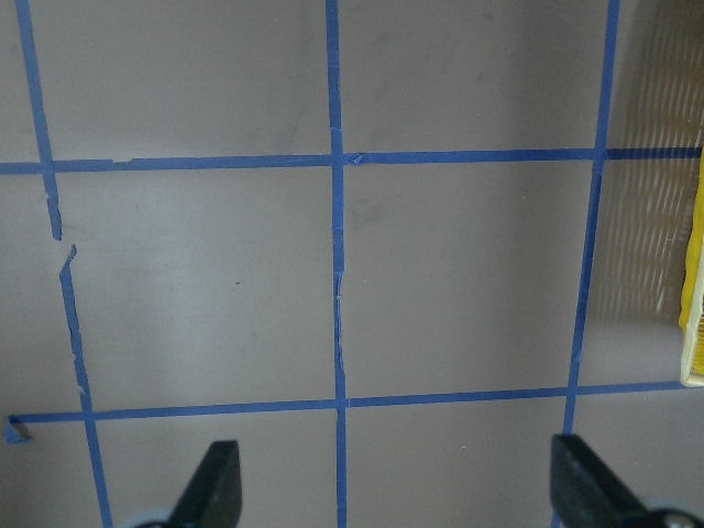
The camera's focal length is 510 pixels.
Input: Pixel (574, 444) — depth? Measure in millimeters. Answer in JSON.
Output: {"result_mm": 135}
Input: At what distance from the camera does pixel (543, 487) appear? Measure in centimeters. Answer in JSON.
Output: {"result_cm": 56.0}
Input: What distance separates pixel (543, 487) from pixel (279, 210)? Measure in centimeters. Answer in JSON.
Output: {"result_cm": 41.5}
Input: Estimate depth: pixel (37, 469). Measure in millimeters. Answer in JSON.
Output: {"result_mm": 511}
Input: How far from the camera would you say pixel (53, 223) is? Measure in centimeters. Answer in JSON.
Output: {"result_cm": 44.5}
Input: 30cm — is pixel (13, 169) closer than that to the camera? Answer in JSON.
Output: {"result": false}
